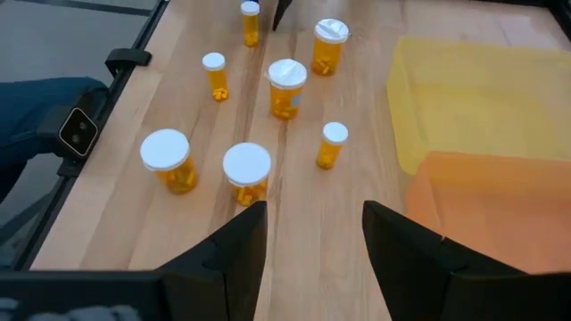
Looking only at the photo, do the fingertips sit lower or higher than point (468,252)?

higher

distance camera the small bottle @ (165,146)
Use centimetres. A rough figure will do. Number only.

28

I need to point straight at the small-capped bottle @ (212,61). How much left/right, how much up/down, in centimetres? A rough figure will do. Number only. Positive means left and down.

[10, -5]

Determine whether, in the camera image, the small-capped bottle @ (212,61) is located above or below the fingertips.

above

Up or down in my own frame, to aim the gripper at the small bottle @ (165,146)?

down

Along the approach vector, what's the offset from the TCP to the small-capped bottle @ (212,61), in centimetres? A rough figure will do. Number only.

27

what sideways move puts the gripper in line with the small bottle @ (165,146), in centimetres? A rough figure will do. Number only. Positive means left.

13

